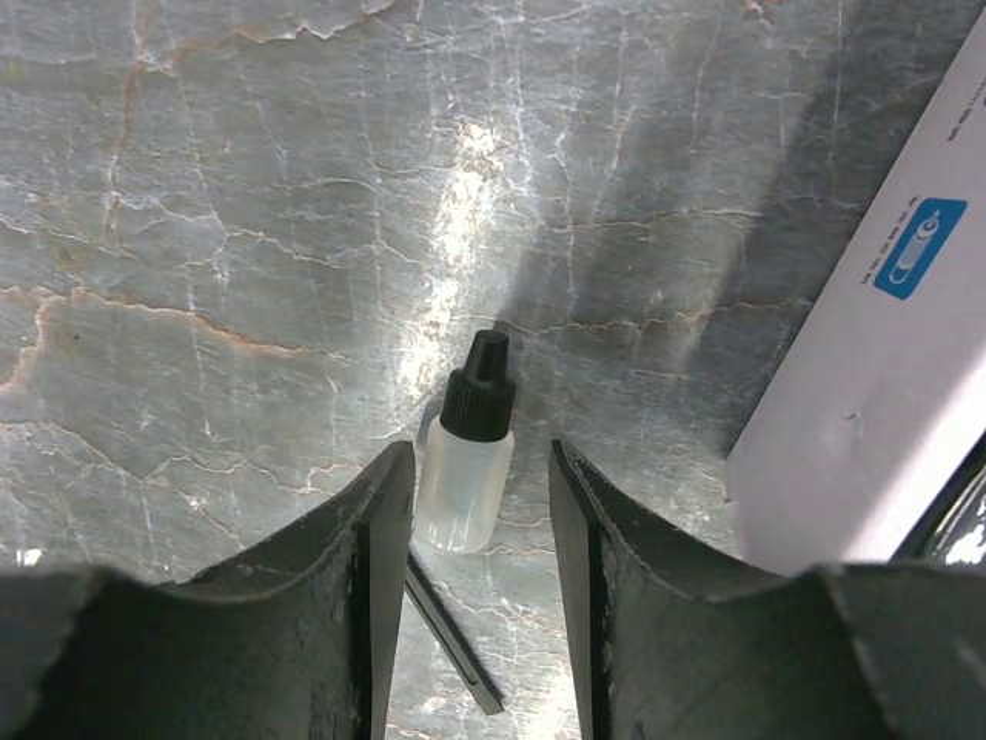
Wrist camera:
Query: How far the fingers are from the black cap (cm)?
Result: approximately 1.6cm
